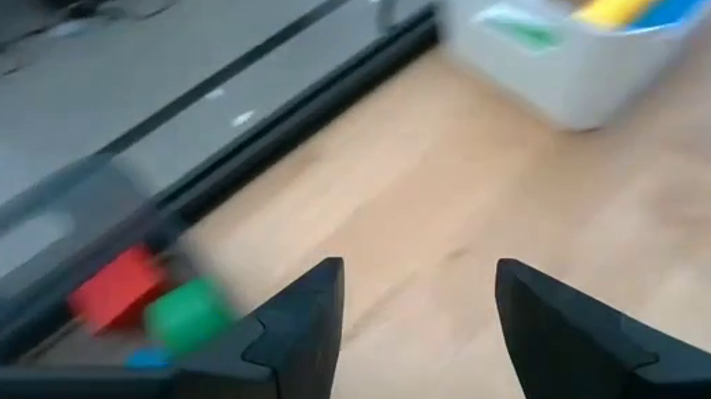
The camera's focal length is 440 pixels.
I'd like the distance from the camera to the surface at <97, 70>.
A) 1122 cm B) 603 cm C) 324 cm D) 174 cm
D

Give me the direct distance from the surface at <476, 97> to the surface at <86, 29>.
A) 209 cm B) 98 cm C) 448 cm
A

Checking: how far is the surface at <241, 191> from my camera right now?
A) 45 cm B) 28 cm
B

